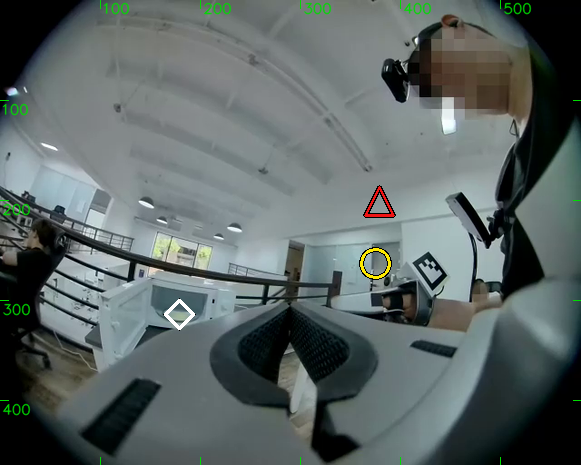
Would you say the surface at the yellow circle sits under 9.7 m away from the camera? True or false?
True.
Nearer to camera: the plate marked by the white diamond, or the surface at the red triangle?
plate marked by the white diamond
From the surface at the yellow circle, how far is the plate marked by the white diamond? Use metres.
4.8
